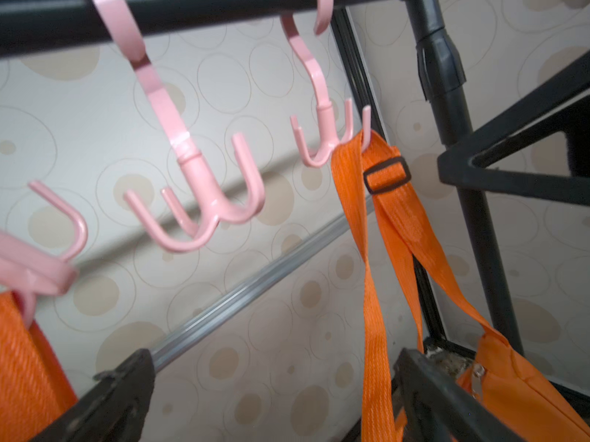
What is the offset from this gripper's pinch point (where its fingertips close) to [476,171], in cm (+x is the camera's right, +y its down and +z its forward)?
(9.5, -7.3, 3.2)

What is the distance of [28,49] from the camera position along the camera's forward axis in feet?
0.280

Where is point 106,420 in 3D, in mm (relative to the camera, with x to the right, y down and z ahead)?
(-52, 51, 64)

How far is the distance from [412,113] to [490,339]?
0.459m

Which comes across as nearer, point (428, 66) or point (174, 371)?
point (428, 66)

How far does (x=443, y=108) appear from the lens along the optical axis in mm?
242

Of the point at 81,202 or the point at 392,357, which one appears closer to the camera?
the point at 81,202

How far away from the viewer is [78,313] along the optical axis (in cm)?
34.5

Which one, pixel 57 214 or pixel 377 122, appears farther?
pixel 377 122

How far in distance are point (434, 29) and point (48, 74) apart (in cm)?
48.2

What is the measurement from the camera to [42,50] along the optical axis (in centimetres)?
8.8

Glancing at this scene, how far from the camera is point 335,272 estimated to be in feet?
1.968

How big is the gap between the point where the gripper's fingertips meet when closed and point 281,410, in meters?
0.547

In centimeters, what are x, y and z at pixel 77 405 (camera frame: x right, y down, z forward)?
(-5.8, 4.6, 6.1)

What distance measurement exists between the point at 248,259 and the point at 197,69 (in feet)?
1.115

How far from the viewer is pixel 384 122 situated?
63.0 centimetres

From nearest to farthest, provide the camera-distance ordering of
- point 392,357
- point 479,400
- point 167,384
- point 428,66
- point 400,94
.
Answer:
point 428,66, point 479,400, point 167,384, point 400,94, point 392,357

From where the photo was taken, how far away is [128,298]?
0.378 meters

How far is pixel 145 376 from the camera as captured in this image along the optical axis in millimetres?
84

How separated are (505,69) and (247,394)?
2.319 ft

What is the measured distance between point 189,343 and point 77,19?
423 millimetres

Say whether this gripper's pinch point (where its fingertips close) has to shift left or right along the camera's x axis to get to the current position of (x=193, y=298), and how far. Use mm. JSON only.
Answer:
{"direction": "left", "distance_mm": 177}

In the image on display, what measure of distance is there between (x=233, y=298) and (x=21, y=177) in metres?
0.352

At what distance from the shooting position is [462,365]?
635 mm

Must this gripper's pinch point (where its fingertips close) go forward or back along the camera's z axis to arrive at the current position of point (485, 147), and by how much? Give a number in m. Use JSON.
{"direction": "forward", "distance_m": 0.027}

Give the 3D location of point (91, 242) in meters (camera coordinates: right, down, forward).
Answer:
(-0.309, 0.030, 0.352)

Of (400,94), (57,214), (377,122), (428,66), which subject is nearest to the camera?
(428,66)
